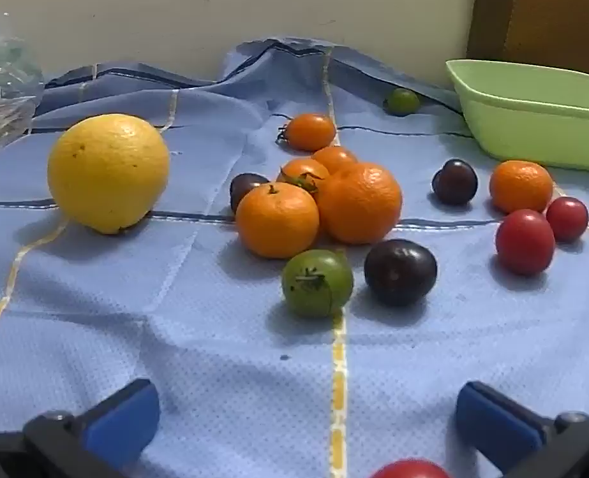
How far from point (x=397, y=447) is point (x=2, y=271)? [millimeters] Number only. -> 203
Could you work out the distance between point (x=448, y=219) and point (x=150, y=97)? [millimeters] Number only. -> 296
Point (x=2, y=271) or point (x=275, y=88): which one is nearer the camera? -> point (x=2, y=271)
